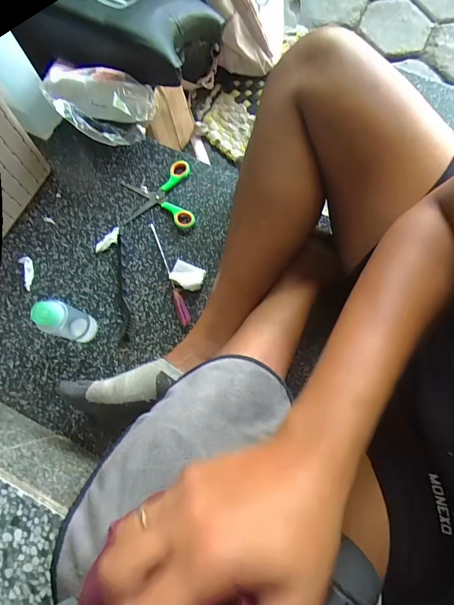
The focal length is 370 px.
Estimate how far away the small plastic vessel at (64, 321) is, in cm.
50.8
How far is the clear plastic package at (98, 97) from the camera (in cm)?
57.0
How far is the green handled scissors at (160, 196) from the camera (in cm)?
61.9
